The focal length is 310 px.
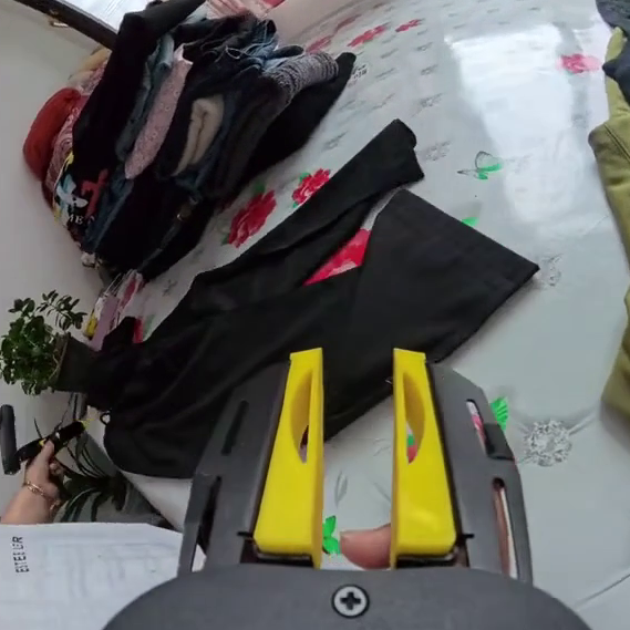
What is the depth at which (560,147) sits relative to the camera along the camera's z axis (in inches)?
8.28

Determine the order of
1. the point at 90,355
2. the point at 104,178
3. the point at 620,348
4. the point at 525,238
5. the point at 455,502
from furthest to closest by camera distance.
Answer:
the point at 90,355
the point at 104,178
the point at 525,238
the point at 620,348
the point at 455,502

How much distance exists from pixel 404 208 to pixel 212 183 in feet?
1.50

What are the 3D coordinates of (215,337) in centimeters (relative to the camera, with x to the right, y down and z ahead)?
(-12.4, 2.5, 37.7)

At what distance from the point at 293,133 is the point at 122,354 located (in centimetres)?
62.4

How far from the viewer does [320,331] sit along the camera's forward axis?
0.29 m

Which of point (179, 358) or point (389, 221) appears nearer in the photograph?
point (389, 221)

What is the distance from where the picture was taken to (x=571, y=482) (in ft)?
0.40

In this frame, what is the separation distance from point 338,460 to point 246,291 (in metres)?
0.26

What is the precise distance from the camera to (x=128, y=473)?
0.46 metres

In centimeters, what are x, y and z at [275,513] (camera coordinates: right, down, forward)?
(-1.0, 4.4, 6.0)

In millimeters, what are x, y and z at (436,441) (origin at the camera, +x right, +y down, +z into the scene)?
(32, 33, 74)

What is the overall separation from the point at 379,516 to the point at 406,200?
276mm

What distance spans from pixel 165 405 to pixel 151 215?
427 millimetres

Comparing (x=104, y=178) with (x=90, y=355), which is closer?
(x=104, y=178)

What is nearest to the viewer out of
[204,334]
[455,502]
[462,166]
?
[455,502]

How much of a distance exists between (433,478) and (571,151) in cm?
30.9

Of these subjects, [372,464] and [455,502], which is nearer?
[455,502]

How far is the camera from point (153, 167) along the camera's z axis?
1.721ft

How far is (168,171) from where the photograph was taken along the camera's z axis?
0.55 metres

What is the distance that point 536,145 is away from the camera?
0.23 metres

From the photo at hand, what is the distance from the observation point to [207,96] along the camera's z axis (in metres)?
0.43

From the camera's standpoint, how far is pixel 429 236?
0.25 m
